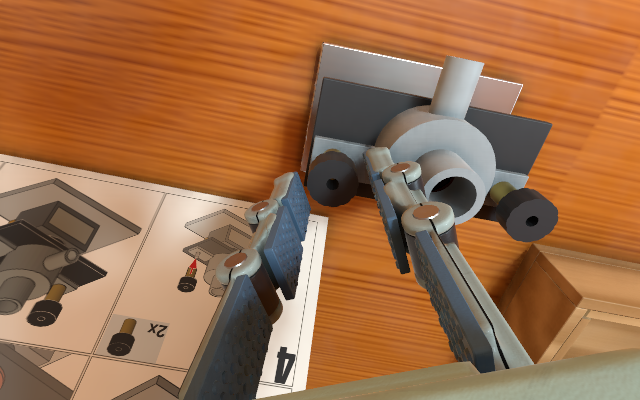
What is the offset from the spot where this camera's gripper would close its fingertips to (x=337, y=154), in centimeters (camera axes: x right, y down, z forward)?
(0.1, -2.4, 1.6)

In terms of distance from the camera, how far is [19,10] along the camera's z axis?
0.829ft

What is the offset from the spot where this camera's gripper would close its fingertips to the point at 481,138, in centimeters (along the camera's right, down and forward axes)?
(7.4, -3.1, 0.7)

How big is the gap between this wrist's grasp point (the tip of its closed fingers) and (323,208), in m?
0.147

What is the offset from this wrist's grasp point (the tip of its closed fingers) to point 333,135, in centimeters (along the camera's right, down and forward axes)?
(0.0, -3.9, 4.5)

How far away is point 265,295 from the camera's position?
12.0 centimetres

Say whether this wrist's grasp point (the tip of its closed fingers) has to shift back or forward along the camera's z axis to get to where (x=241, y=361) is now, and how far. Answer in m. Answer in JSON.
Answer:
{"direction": "back", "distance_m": 0.076}

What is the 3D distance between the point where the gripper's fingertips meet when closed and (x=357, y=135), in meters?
0.061

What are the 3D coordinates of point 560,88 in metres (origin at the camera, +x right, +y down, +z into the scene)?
(0.183, -0.085, 0.265)

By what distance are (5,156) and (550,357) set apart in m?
0.487

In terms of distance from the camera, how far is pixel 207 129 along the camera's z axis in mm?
288

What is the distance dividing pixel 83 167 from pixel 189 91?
0.405ft

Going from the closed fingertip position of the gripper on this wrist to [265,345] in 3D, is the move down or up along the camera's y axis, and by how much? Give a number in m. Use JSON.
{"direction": "down", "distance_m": 0.047}

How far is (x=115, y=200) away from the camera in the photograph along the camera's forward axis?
29.1 centimetres

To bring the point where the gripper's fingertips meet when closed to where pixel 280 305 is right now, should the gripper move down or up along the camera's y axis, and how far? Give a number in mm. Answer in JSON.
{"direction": "down", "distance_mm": 39}

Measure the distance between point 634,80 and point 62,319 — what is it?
44.5 cm

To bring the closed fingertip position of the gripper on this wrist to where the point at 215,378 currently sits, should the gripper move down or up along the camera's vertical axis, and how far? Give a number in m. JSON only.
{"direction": "down", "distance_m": 0.043}

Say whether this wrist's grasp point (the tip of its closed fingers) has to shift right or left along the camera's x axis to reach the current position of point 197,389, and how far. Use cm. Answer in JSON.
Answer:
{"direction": "left", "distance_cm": 3.5}

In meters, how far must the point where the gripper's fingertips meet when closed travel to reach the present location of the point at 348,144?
0.054

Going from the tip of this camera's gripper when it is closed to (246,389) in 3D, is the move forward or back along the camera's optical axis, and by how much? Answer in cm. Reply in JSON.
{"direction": "back", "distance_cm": 7.7}
